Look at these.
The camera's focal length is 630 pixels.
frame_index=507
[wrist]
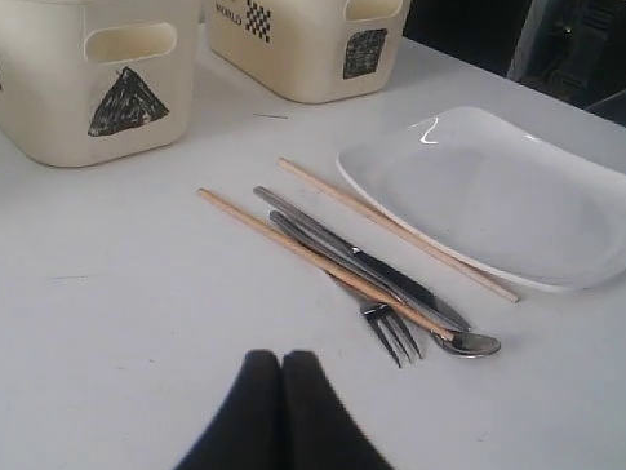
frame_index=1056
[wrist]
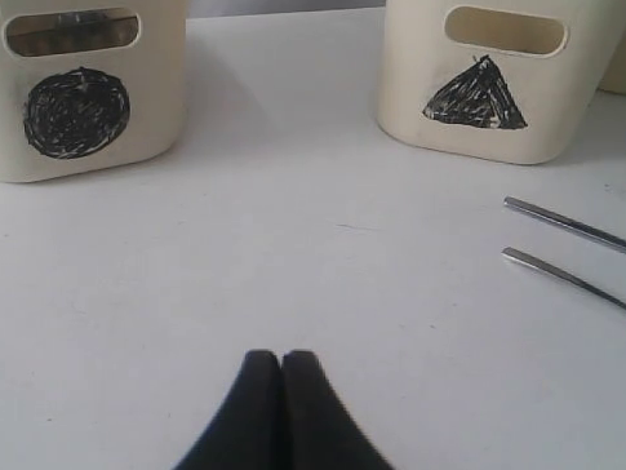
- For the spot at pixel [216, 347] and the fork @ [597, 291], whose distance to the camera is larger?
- the fork @ [597, 291]
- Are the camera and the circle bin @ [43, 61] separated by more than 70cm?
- no
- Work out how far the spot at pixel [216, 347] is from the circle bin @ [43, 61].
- 19.5cm
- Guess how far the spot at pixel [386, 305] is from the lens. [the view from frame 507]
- 42.4cm
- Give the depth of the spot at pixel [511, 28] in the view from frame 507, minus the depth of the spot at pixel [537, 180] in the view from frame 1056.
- 199.0cm
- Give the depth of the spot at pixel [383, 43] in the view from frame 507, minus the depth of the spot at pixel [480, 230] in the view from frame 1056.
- 26.1cm
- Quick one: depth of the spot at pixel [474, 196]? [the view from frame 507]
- 56.6cm
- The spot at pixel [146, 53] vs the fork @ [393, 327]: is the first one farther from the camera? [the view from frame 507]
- yes
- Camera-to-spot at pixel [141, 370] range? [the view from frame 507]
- 35.1cm
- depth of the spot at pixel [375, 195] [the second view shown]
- 45.3cm
